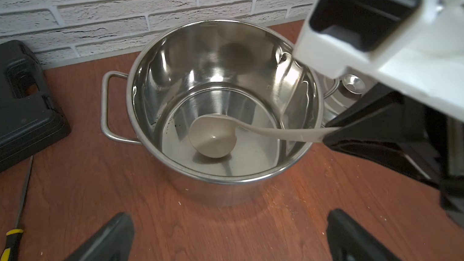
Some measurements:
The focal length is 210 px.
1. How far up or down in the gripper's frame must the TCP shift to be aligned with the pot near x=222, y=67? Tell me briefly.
You'd move 4.4 cm down.
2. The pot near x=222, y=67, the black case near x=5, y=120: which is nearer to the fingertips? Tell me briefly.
The pot is nearer.
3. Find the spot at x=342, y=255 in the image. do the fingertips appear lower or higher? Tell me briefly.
In the image, the fingertips appear higher than the spot at x=342, y=255.
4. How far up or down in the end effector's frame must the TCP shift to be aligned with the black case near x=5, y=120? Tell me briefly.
Move 8.6 cm down.
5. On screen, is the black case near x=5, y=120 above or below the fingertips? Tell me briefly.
The black case near x=5, y=120 appears above the fingertips in the image.
